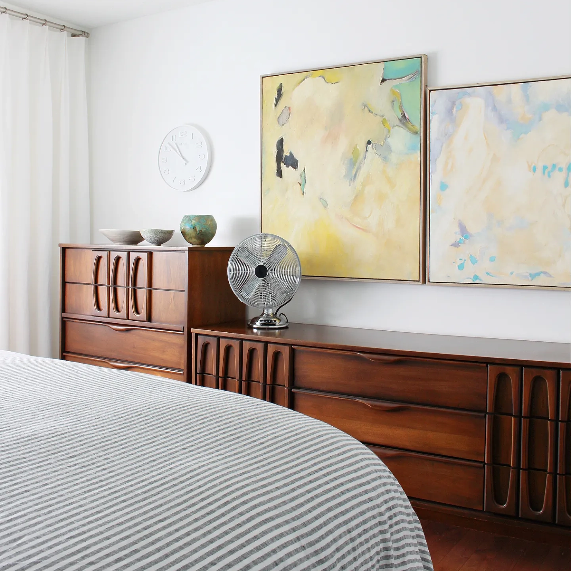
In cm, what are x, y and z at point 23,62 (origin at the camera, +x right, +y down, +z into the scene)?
(-158, -134, 355)

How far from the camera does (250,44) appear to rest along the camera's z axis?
3252 millimetres

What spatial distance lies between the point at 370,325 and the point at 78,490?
2222 millimetres

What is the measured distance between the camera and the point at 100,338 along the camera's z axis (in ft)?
11.0

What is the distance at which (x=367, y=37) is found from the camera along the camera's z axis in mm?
2881

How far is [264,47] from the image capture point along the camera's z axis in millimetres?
3207

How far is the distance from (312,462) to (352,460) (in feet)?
0.34

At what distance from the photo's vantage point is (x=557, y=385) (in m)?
2.06

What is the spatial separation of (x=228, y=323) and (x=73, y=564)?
95.0 inches

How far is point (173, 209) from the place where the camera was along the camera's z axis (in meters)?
3.59

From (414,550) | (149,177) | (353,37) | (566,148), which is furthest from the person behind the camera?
(149,177)

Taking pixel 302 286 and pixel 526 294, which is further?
pixel 302 286

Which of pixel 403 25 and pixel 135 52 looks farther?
pixel 135 52

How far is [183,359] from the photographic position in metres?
2.98

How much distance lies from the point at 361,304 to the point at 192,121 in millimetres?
1507

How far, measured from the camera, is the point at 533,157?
8.16 ft

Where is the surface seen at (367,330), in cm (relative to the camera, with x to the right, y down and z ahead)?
(40, 22, 289)

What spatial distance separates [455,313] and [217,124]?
1.71 meters

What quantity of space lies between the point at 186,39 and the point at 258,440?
9.84ft

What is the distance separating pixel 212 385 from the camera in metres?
2.84

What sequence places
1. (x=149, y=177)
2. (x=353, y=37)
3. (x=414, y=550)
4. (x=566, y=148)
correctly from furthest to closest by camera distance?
(x=149, y=177) → (x=353, y=37) → (x=566, y=148) → (x=414, y=550)

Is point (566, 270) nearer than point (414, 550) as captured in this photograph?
No

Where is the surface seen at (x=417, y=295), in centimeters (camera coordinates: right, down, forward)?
(63, 5, 282)
